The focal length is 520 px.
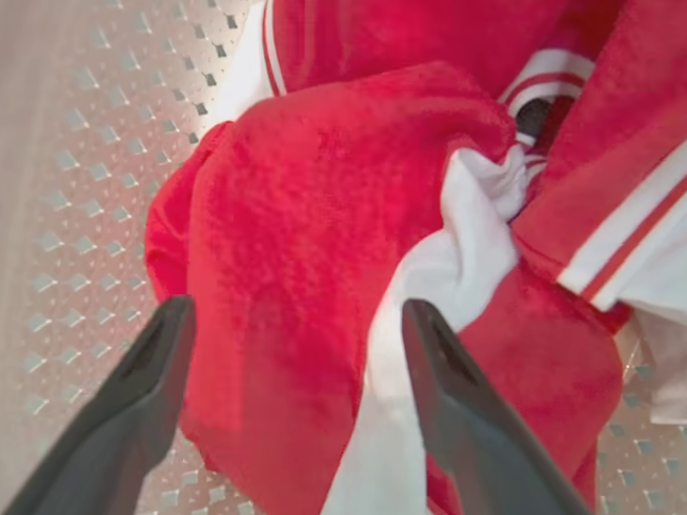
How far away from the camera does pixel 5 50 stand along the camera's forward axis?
0.118m

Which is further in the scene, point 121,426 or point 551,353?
point 551,353

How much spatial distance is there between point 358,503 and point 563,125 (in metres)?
0.133

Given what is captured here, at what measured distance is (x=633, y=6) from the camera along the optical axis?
15.7cm

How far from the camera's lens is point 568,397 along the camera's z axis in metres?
0.161

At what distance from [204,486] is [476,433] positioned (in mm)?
133

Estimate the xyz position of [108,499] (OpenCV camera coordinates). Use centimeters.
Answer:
(-3.1, 3.2, 6.3)

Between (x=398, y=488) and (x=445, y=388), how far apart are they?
0.071 meters

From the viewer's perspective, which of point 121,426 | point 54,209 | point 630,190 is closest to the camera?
point 121,426

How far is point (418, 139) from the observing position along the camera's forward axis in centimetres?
16.2

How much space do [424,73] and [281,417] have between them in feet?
0.376

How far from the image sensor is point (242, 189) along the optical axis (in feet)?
0.499

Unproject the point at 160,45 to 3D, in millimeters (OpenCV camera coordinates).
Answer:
(-61, -71, 170)

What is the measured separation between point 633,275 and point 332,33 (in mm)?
121

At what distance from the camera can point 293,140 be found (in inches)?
6.04

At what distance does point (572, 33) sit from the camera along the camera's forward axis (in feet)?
0.586

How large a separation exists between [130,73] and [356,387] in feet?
0.398

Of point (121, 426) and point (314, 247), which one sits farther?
point (314, 247)

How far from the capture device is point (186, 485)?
173 mm

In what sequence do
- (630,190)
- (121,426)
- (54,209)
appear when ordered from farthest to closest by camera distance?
(630,190) → (54,209) → (121,426)

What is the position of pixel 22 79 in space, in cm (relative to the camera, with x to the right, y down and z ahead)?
(-8.1, -4.6, 12.4)

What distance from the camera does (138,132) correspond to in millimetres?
170
